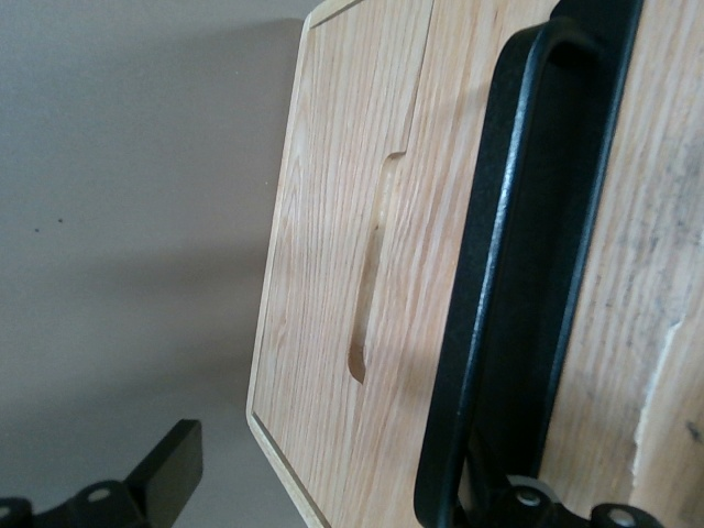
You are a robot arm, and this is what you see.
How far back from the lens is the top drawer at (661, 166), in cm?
About 10.3 cm.
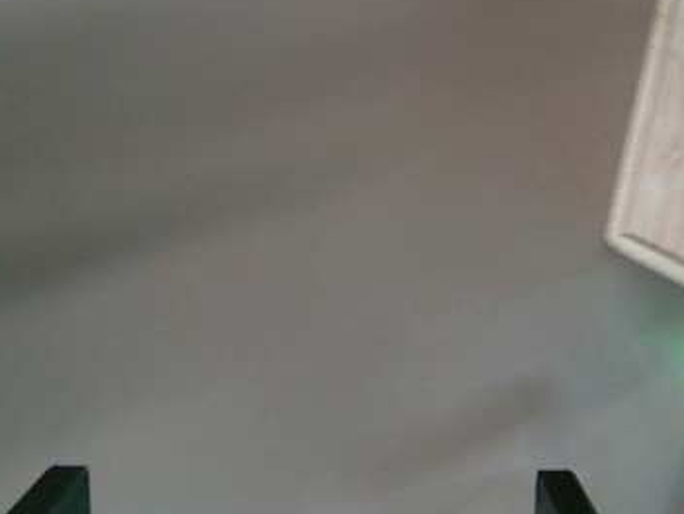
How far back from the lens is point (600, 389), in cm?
About 78.8 cm.
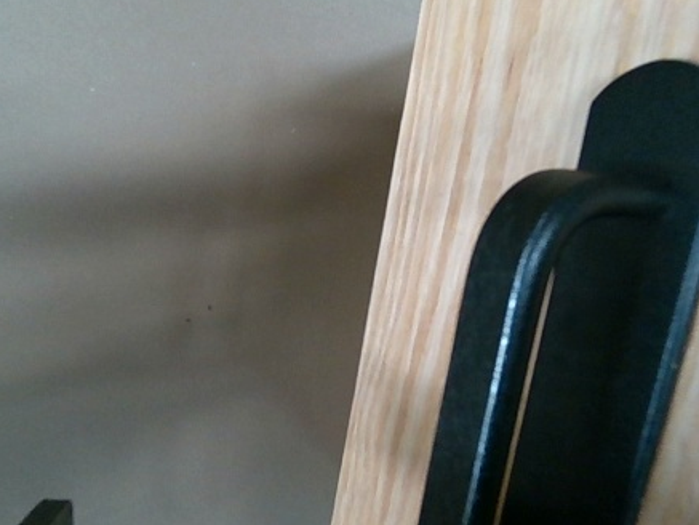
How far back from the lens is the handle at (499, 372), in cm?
About 10.9 cm.
